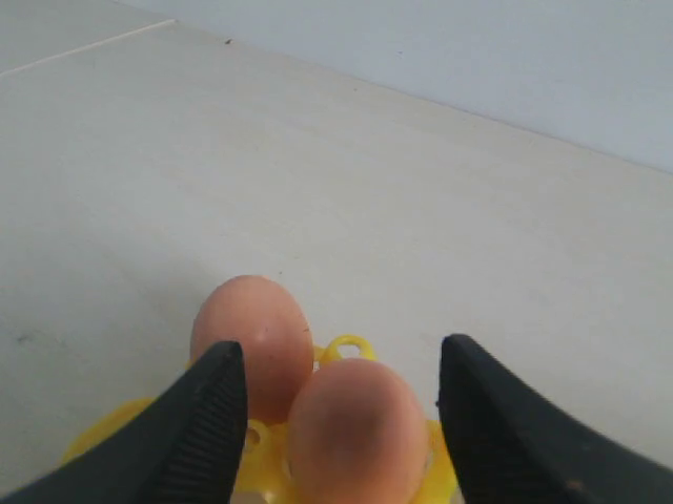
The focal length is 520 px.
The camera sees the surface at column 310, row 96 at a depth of 457mm.
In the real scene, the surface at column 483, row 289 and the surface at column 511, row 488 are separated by 196mm, point to point.
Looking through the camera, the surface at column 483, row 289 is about 267mm away.
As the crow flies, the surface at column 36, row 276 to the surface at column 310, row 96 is 263mm.
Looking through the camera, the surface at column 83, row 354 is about 249mm away.
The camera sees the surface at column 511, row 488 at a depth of 78mm.
